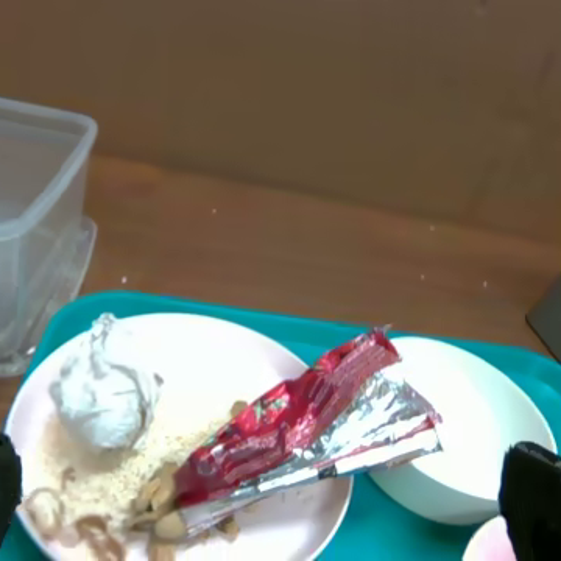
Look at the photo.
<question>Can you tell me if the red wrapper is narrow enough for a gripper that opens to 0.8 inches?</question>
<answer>no</answer>
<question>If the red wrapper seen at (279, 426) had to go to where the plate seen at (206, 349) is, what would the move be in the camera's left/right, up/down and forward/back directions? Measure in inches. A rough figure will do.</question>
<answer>left: 2, up: 1 and forward: 4</answer>
